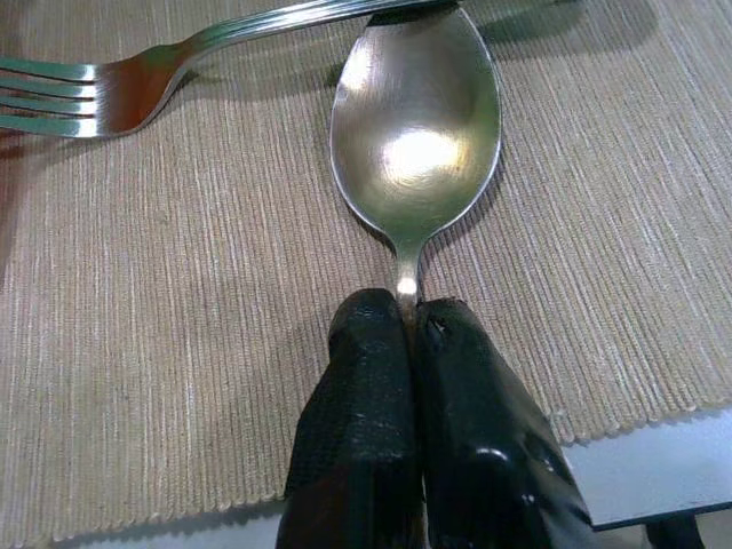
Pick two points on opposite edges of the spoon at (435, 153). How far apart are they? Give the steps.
Actual size ~ 4.2 cm
Opposite edges: (329, 153), (499, 153)
Size in the image = 499 - 329 = 170 px
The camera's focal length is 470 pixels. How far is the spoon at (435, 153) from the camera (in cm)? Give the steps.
Depth = focal length * actual size / size in the image = 470 * 4.2 / 170 = 11.6 cm
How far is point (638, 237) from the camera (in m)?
0.11
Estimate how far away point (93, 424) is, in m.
0.11
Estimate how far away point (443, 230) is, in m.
0.11
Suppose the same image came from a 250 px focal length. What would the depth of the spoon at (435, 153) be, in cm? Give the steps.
Depth = focal length * actual size / size in the image = 250 * 4.2 / 170 = 6.2 cm
